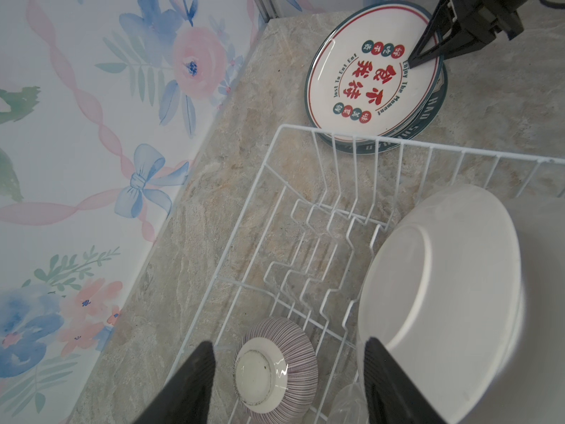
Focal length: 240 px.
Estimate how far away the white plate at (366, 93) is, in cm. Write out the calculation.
Actual size: about 21.6 cm
Opposite edges: (313, 59), (439, 74)
Size in the image = sqrt((439 - 313)^2 + (74 - 59)^2) = 127 px
Depth = focal length * actual size / size in the image = 240 * 21.6 / 127 = 40.8 cm
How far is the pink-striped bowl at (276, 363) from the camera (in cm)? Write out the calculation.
Actual size: about 9.5 cm
Opposite edges: (234, 370), (317, 370)
Size in the image = 317 - 234 = 83 px
Depth = focal length * actual size / size in the image = 240 * 9.5 / 83 = 27.5 cm
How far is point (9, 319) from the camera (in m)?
0.377
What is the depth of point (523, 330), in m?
0.137
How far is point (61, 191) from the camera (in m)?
0.389
